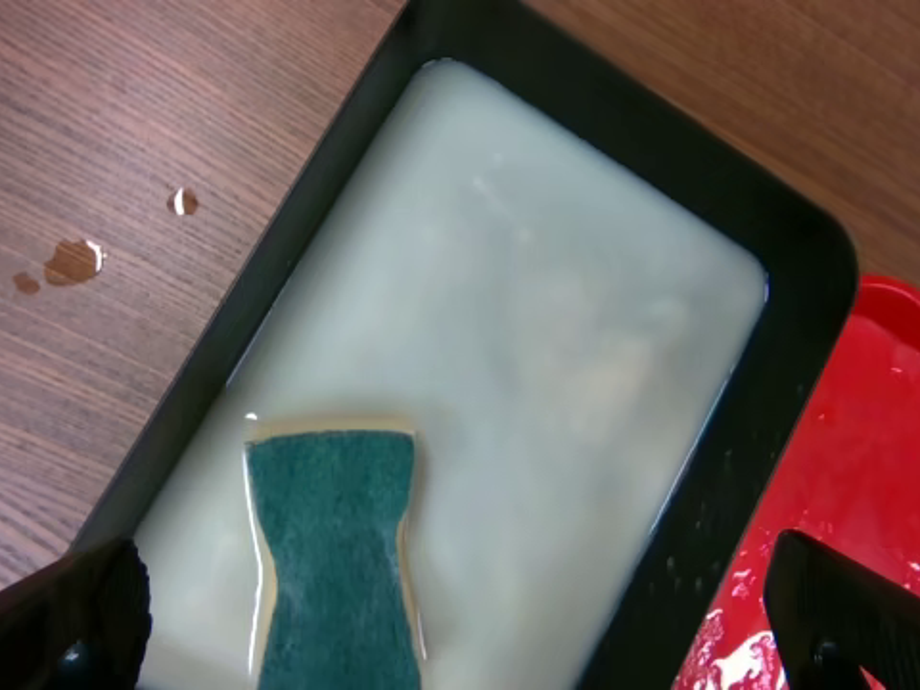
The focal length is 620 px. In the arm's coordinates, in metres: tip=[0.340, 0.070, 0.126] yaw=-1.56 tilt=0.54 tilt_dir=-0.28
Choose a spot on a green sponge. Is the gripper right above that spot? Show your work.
Green sponge: pixel (330, 472)
Going straight down, the gripper lands at: (396, 471)
Error right in the picture ≈ -0.021 m
Error up in the picture ≈ 0.000 m
Picture right, in the arm's axes = (cos(yaw), sin(yaw)) = (cos(-1.56), sin(-1.56)) = (0.011, -1.000)
Picture up, in the arm's axes = (-sin(yaw), cos(yaw)) = (1.000, 0.011)
Move = error right * picture right + error up * picture up = -0.021 * (0.011, -1.000) + 0.000 * (1.000, 0.011) = (0.000, 0.021) m
Goal = tip + move = (0.340, 0.070) + (0.000, 0.021) = (0.340, 0.091) m
Length of the move = sqrt(0.000^2 + 0.021^2) = 0.021 m
Lined up (within 0.02 m)? 0.021 >= 0.02, so no
